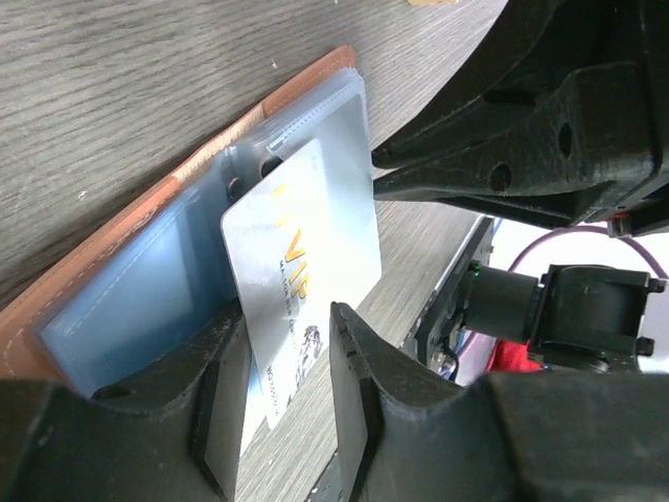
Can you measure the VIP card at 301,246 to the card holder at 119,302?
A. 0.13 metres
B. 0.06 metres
B

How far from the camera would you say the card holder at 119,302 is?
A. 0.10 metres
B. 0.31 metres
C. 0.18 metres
A

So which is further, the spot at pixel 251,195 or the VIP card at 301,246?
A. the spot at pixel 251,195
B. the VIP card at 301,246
B

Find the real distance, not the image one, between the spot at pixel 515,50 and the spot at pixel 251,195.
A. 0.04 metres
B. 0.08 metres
B

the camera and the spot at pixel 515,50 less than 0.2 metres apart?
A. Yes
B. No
A

